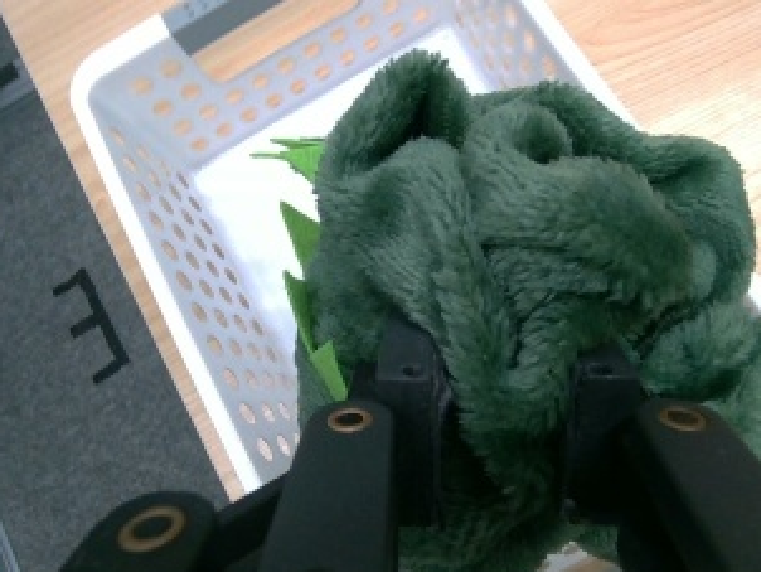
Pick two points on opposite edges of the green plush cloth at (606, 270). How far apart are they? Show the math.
Real size ≈ 7.7 cm
Endpoints: (341, 364), (750, 220)
Apparent size = √((750 − 341)² + (364 − 220)²) = 434 px
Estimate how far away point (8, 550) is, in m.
0.859
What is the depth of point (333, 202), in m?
0.088
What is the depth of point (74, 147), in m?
0.296
